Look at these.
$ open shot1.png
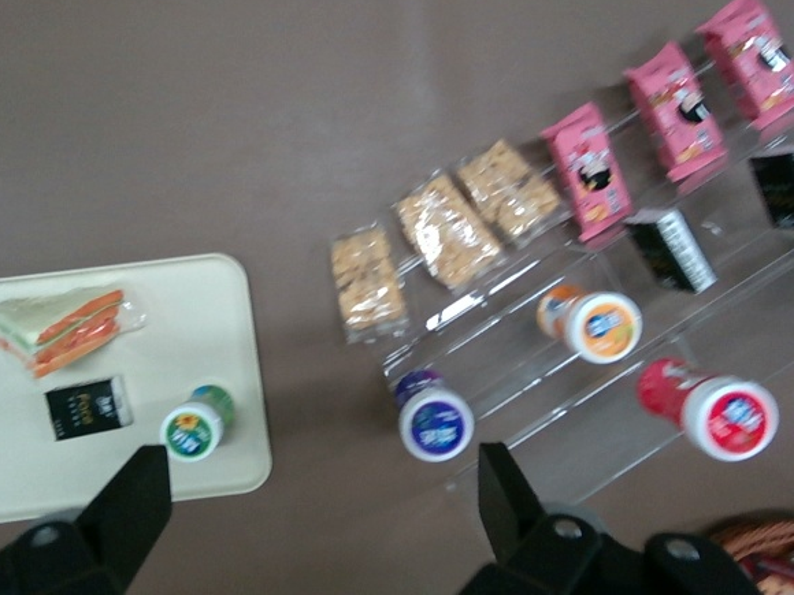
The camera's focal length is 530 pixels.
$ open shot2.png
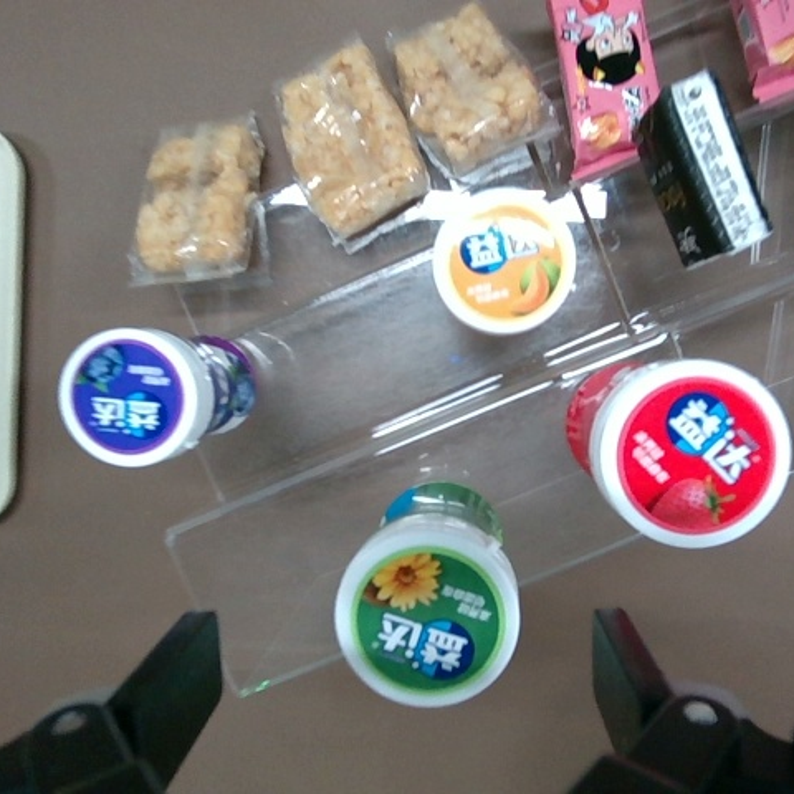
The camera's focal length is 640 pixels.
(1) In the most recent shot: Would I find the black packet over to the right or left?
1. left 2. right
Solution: 2
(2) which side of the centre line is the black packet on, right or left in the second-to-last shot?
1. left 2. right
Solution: 1
